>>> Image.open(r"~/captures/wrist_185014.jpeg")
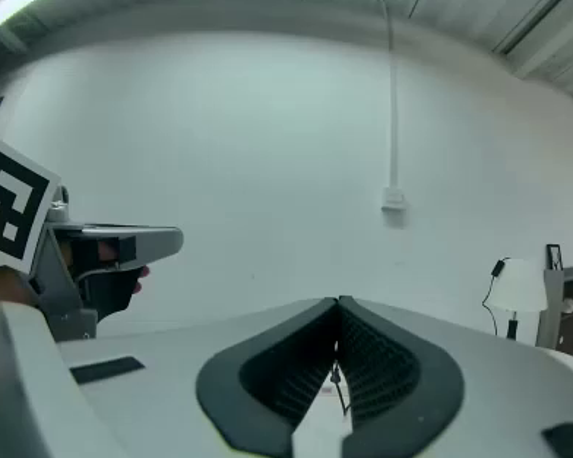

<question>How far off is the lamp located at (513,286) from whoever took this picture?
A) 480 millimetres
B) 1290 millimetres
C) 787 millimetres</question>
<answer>A)</answer>
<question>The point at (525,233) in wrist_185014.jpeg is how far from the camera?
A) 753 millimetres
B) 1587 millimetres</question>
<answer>A)</answer>
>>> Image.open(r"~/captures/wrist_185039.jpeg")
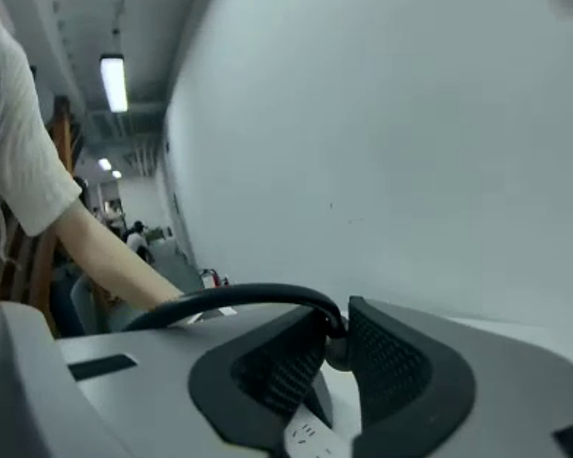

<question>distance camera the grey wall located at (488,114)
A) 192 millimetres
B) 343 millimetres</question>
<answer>A)</answer>
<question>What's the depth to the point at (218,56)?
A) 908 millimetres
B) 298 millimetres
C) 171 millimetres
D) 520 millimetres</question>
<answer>A)</answer>
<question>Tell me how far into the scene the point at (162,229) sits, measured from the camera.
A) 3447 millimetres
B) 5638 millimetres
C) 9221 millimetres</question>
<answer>B)</answer>
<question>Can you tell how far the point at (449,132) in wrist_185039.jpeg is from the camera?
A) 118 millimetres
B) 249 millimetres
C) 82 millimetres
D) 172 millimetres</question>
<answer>B)</answer>
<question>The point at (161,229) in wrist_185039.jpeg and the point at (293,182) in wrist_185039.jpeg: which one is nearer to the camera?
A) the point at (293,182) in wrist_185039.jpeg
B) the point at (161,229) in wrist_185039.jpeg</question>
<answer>A)</answer>
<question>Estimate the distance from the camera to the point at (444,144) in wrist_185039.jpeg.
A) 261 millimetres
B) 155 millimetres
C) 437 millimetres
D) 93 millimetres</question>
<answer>A)</answer>
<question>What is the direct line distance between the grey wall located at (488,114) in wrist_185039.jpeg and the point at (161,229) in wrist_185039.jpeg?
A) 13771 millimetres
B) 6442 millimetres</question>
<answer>B)</answer>
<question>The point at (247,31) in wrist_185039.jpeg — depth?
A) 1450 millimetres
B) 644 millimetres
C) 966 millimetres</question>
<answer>B)</answer>
